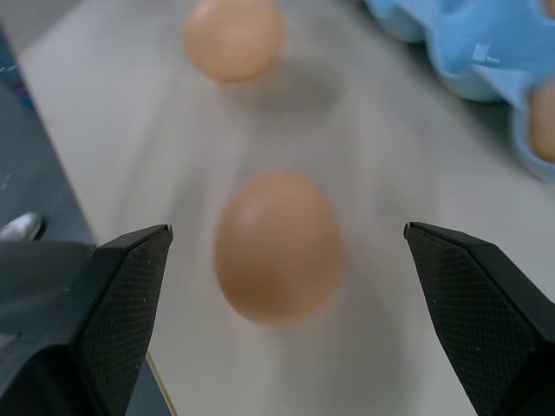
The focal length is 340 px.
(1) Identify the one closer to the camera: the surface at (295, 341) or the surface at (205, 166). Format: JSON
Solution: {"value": "surface at (295, 341)"}
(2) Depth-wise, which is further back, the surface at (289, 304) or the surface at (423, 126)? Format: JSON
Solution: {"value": "surface at (423, 126)"}
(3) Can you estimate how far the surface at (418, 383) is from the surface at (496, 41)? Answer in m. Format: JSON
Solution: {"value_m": 0.129}
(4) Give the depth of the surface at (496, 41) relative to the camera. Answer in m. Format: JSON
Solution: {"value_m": 0.131}
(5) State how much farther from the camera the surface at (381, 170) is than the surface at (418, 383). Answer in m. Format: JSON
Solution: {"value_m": 0.041}
